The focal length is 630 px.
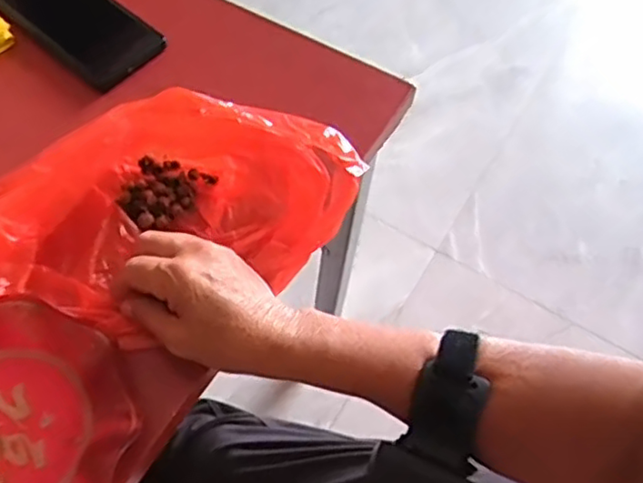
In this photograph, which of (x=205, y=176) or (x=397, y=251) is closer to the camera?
(x=205, y=176)

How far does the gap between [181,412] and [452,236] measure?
0.783 metres

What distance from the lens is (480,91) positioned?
132.3 cm

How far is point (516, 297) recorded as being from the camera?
1.040 metres

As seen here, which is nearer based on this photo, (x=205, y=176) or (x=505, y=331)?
(x=205, y=176)

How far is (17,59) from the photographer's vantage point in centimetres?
50.5

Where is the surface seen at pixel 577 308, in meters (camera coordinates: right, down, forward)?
(0.409, 0.107, 1.074)

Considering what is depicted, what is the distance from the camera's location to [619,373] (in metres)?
0.338

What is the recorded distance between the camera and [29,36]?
0.520 metres

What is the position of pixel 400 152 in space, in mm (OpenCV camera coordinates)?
(145, -166, 1189)

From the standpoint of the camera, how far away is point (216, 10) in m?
0.550

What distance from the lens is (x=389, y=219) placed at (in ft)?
3.617

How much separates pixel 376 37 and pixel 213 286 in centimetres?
108.5

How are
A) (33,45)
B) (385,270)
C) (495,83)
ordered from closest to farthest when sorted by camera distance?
(33,45)
(385,270)
(495,83)

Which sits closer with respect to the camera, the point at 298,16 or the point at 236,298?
the point at 236,298

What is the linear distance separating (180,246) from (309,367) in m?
0.104

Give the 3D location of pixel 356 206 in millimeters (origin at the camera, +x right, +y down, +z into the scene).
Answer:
(35, -36, 648)

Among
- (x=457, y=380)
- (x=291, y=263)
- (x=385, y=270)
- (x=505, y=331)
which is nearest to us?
(x=457, y=380)

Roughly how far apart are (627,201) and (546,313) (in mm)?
308

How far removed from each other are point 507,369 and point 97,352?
0.237 metres

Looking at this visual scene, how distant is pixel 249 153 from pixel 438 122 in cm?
85.1

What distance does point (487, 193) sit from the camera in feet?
3.722

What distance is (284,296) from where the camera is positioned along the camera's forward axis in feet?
3.391
